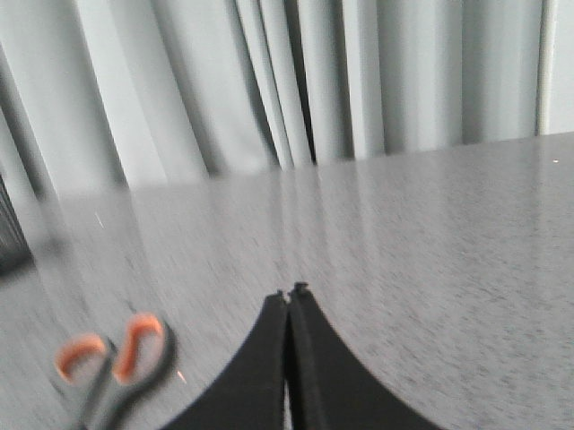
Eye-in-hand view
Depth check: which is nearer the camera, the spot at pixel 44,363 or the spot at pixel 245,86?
The spot at pixel 44,363.

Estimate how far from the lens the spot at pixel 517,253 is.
About 33.8 cm.

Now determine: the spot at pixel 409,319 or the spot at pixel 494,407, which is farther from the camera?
The spot at pixel 409,319.

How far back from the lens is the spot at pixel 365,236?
About 40.5 cm.

